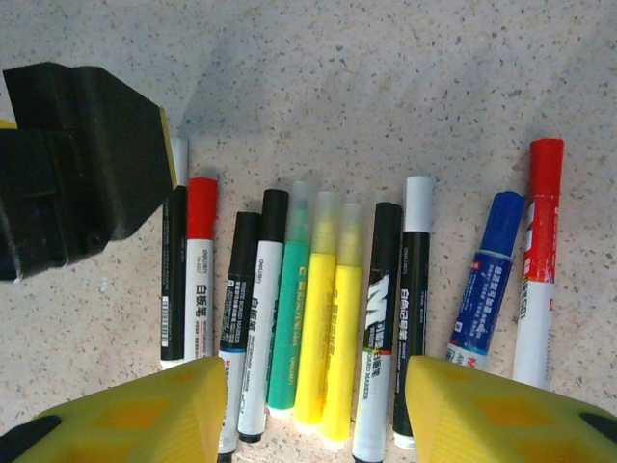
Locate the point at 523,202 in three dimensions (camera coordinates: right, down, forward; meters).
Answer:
(0.111, -0.017, 0.196)

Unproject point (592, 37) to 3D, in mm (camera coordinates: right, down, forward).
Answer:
(159, -112, 211)

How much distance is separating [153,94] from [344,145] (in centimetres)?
14.0

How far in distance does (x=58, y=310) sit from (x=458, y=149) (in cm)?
27.9

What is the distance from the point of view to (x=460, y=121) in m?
0.219

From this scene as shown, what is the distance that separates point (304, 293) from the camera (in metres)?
0.215

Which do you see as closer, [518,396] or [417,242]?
[518,396]

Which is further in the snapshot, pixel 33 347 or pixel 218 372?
pixel 33 347

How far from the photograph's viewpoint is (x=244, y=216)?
0.224 metres

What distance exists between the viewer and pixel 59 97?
0.119 m

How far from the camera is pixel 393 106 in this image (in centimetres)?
22.8

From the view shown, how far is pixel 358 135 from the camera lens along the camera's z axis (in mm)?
230

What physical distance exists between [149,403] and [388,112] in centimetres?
20.5

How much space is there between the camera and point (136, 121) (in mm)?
144

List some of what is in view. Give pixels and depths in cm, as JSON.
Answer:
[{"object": "green pen", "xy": [289, 318], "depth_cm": 21.3}, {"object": "blue cap", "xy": [503, 224], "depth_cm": 19.4}]

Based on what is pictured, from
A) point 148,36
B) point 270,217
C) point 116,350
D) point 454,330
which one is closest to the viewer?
point 454,330

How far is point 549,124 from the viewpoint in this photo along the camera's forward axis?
21.0 cm

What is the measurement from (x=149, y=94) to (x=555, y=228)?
26.5 centimetres
